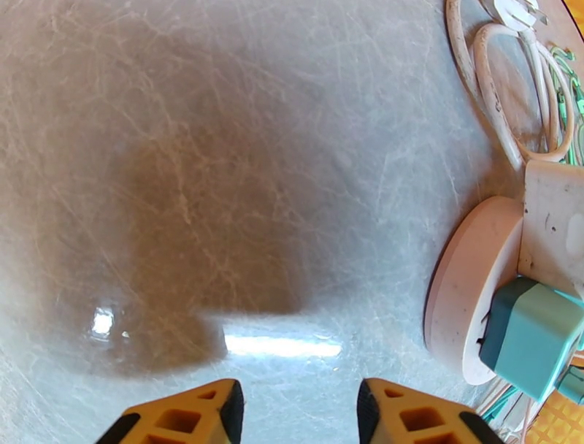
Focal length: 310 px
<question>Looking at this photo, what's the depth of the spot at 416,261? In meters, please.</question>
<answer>About 0.123 meters</answer>
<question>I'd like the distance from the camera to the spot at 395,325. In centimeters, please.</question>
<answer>About 12.7 centimeters</answer>
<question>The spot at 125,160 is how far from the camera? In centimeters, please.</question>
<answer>About 7.5 centimeters</answer>
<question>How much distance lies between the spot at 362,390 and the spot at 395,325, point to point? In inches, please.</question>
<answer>About 1.8 inches</answer>
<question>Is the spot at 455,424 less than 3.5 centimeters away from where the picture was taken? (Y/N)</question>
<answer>N</answer>
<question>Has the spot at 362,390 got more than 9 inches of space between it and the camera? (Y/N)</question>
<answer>N</answer>
